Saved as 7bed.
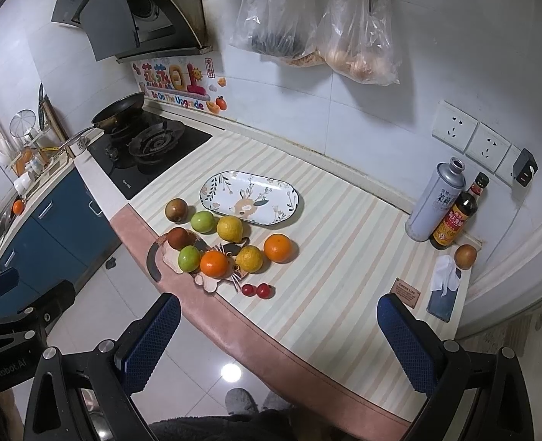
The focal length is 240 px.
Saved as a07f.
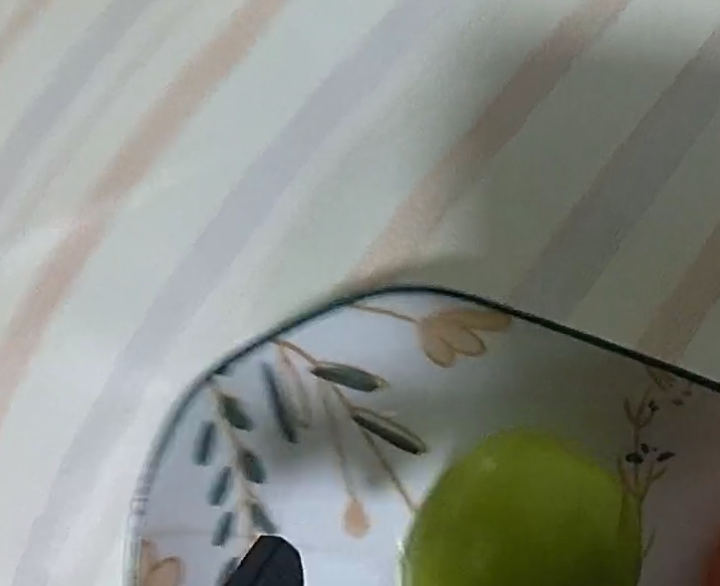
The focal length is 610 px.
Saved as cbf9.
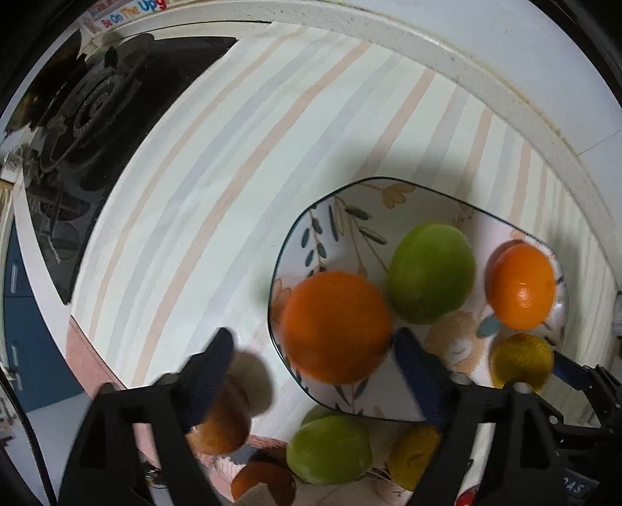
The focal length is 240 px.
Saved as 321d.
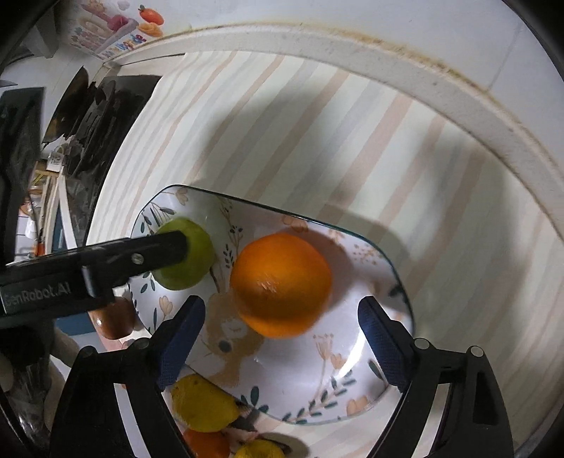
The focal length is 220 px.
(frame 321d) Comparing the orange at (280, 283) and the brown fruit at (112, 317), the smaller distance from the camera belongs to the orange.
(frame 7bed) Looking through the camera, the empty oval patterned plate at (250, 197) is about 66 cm away.
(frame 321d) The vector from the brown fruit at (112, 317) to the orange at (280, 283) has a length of 24 cm.
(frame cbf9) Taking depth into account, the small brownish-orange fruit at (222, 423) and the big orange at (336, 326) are 9 cm apart.
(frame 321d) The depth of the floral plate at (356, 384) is 13 cm.
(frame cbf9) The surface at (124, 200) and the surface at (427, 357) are 28 cm apart.
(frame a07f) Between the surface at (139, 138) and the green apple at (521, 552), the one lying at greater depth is the surface at (139, 138).
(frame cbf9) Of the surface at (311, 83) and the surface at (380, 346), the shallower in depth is the surface at (380, 346).
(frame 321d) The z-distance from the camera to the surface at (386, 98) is 15 cm.
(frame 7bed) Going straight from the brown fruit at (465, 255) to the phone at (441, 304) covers 15 cm.
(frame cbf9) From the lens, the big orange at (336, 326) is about 11 cm away.
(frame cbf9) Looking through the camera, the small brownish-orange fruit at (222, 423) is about 11 cm away.
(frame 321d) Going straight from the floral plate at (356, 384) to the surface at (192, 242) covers 16 cm.
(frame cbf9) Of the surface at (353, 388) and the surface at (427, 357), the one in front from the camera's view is the surface at (427, 357).
